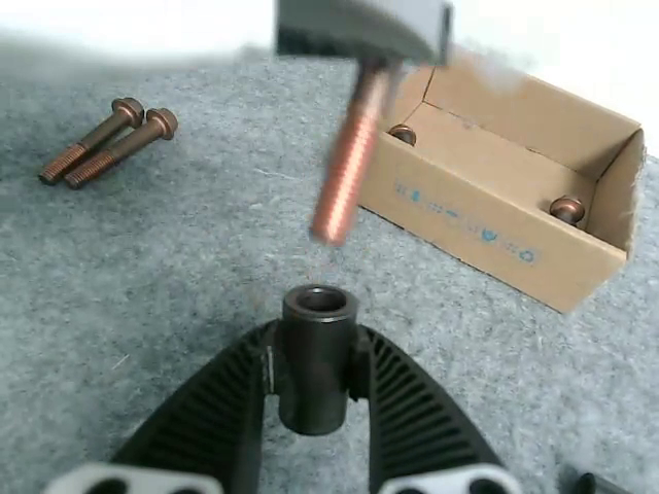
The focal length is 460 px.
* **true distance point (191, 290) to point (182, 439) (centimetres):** 14.3
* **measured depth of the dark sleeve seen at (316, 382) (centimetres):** 11.5
